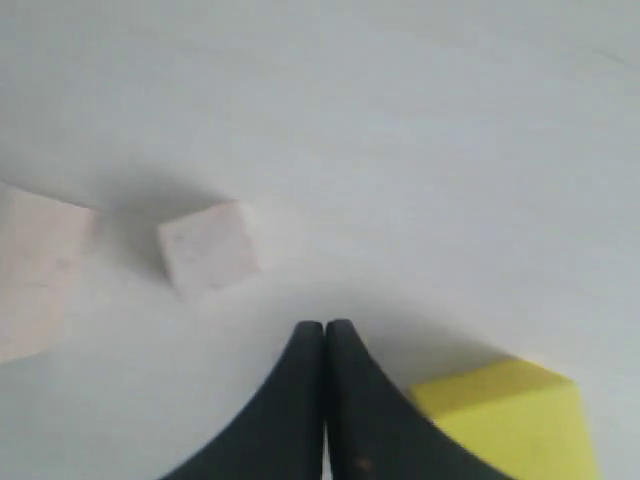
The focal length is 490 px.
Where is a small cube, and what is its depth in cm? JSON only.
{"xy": [207, 249], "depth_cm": 23.0}
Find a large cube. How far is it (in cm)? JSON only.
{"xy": [43, 230], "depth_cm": 22.7}
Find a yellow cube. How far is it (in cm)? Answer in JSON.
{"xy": [512, 412], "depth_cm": 20.3}
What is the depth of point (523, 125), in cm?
27.6
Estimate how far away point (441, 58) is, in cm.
28.1
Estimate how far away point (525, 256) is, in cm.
26.8
